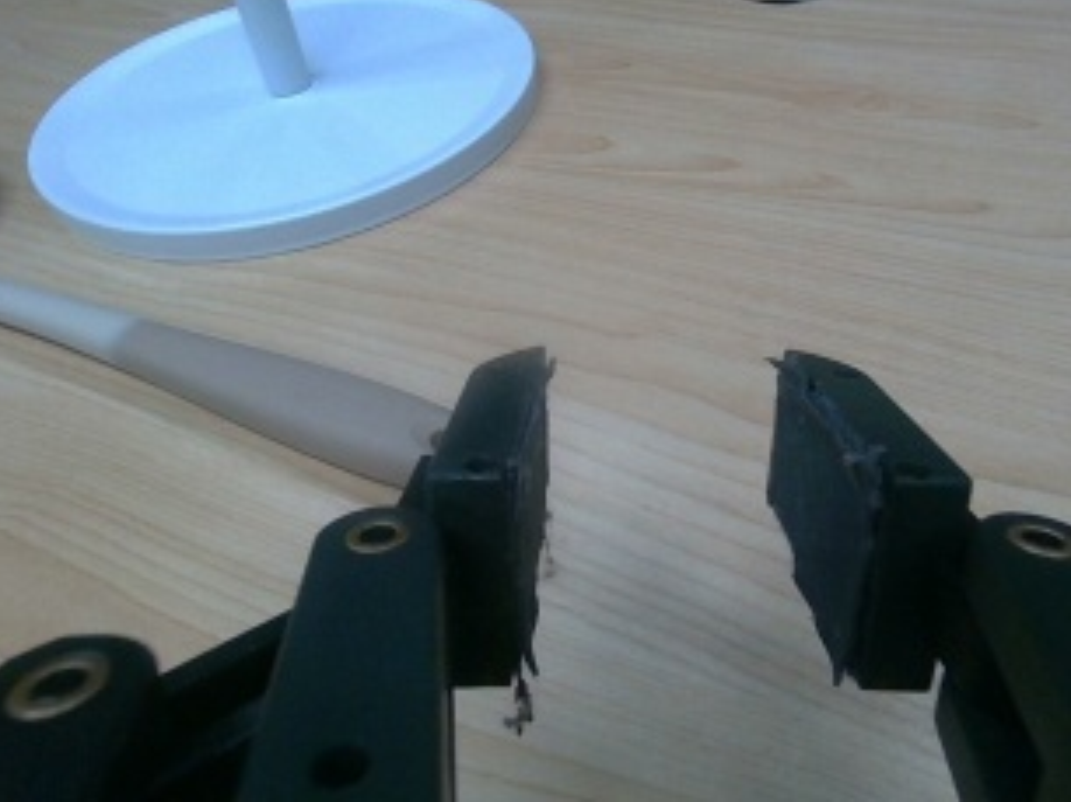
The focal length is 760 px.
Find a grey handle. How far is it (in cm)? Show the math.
Location: (344, 418)
Endpoints: (261, 433), (289, 358)
Size in pixels = √((289 - 261)² + (433 - 358)²) = 80 px
True size ≈ 2.2 cm
Depth = focal length × true size / size in pixels = 760 × 2.2 / 80 = 20.9 cm
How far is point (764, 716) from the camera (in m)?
0.147
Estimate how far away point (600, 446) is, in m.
0.193
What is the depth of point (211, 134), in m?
0.299
